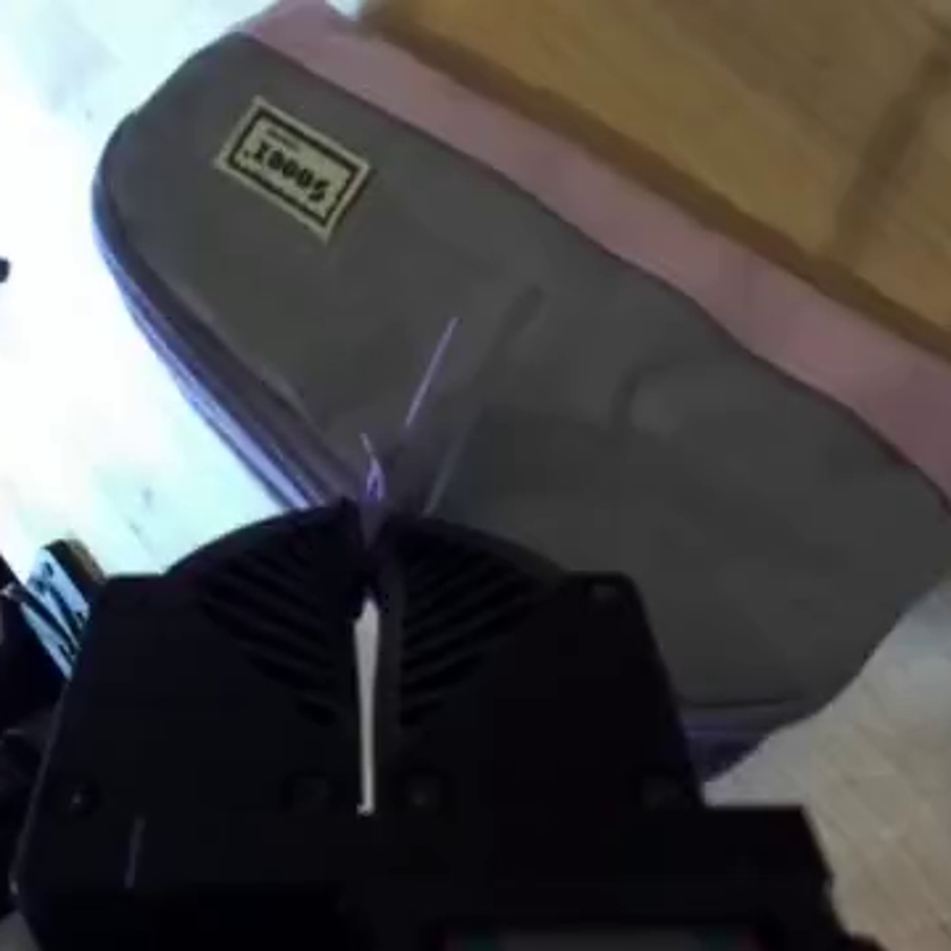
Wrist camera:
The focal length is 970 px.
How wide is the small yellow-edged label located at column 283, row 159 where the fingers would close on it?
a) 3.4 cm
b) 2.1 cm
b
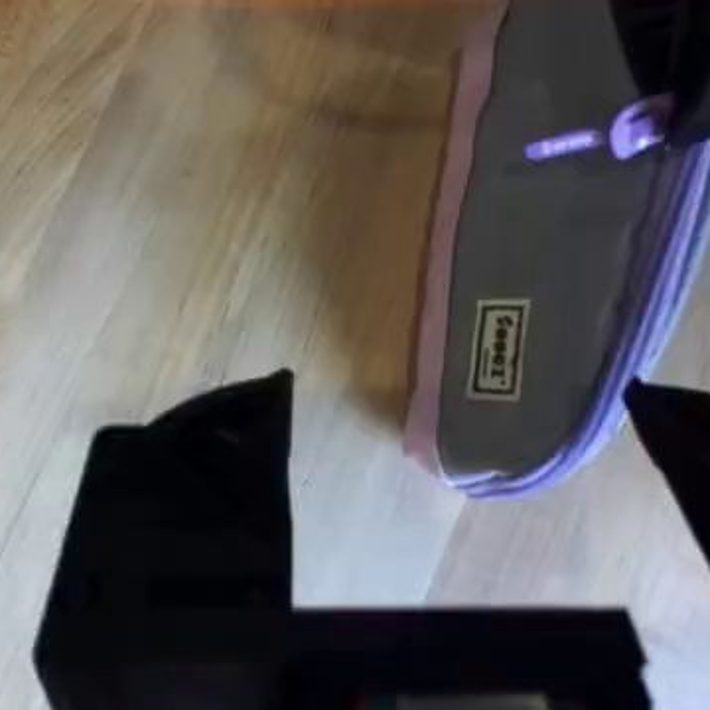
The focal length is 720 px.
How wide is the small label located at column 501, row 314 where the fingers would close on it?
1.9 cm
